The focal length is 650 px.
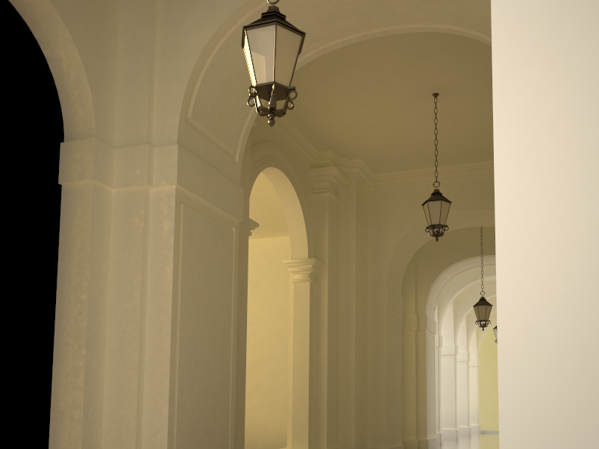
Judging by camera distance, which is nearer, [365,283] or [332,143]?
[332,143]

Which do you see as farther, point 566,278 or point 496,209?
point 496,209

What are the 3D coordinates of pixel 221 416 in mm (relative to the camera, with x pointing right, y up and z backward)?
(-898, -2182, -7275)

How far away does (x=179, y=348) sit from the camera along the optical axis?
21.8 ft

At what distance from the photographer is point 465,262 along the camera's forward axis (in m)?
18.9

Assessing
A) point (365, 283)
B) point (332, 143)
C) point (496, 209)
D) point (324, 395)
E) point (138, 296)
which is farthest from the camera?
point (365, 283)

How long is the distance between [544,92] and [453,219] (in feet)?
46.8

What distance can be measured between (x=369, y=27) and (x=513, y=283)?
7.27m

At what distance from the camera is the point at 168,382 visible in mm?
6407

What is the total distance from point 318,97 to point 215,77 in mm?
4391

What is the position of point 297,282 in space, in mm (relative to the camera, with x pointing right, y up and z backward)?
(-49, -1158, -13144)

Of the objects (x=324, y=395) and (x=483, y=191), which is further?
(x=483, y=191)

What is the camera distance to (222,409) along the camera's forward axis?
288 inches

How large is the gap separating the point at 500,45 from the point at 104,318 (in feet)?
20.1

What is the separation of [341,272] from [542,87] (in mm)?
12970

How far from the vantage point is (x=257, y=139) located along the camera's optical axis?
458 inches

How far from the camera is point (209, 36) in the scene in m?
7.25

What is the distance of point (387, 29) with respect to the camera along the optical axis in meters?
7.98

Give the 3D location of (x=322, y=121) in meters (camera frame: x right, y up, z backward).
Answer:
(0.44, 1.87, -12.68)

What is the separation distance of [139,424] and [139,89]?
11.4 feet

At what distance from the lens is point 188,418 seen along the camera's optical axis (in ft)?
21.8

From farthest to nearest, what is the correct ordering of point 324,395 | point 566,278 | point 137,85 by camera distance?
point 324,395 > point 137,85 > point 566,278

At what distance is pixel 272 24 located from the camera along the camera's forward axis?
4.80 meters
